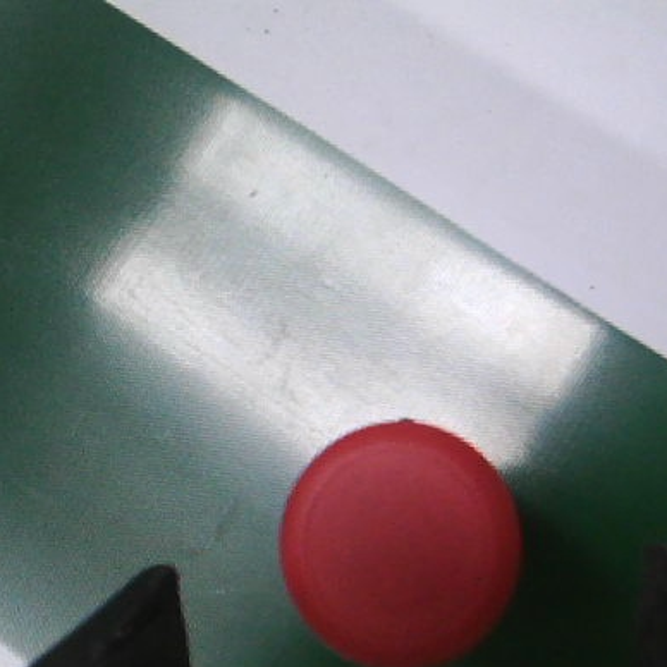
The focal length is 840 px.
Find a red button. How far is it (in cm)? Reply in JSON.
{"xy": [399, 537], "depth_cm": 13.8}
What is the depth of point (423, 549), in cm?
13.8
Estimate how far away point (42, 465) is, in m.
0.214
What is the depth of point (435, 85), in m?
0.297
